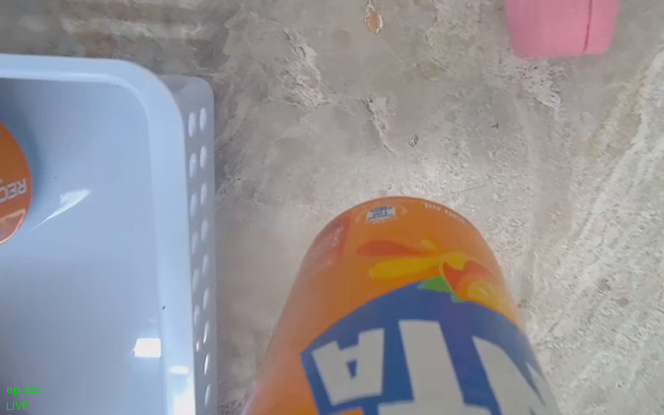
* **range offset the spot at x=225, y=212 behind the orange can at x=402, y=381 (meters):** 0.173
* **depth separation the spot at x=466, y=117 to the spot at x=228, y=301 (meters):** 0.037
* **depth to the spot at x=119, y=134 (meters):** 0.241
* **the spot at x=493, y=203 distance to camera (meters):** 0.235
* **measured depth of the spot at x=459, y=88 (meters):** 0.222
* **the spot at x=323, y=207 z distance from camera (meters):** 0.243
